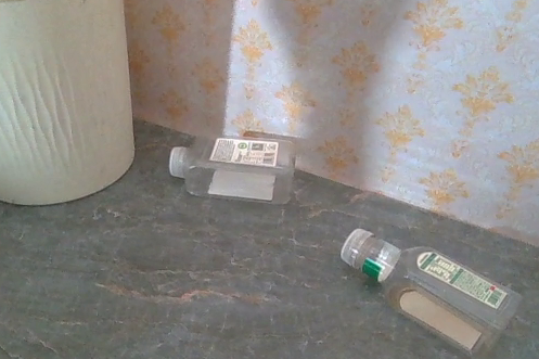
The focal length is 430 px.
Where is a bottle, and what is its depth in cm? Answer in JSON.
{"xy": [460, 305], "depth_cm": 37.3}
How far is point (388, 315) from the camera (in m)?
0.42
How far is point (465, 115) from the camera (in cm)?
47.4
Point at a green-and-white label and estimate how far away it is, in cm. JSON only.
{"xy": [436, 266], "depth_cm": 39.3}
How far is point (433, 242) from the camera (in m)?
0.51
